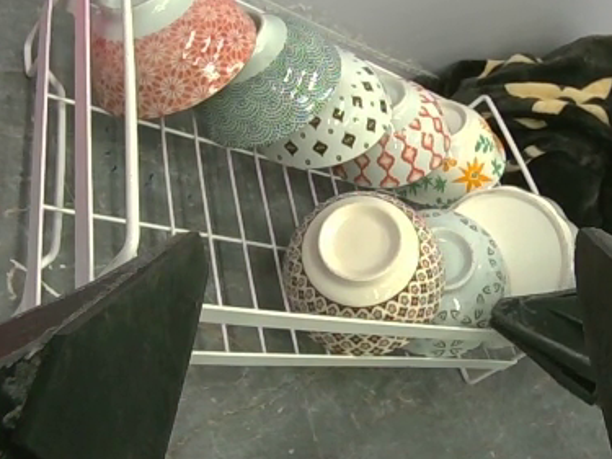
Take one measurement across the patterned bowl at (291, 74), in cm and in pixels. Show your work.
Real size ≈ 10.2 cm
Edge pixels: (236, 147), (310, 26)
Size in the image = √((310 − 236)² + (147 − 26)²) = 142 px
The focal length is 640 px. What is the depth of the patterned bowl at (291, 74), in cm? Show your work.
Depth = focal length × real size ÷ size in the image = 640 × 10.2 ÷ 142 = 46.0 cm
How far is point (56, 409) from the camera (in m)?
0.083
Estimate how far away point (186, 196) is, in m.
0.474
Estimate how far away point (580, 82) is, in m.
0.779
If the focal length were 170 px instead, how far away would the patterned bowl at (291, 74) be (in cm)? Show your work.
Depth = focal length × real size ÷ size in the image = 170 × 10.2 ÷ 142 = 12.2 cm
